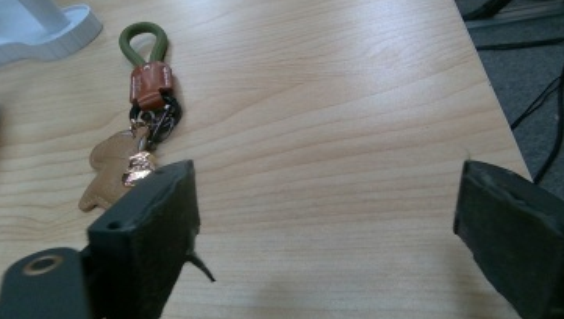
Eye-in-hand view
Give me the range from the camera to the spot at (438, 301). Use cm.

Maybe 10.1 cm.

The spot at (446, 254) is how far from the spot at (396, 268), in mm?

About 17 mm apart.

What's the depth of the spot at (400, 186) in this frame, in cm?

12.9 cm or so.

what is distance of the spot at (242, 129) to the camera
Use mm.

173 mm or so.

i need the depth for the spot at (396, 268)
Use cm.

Around 11.1 cm.

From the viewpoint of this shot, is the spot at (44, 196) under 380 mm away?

Yes.

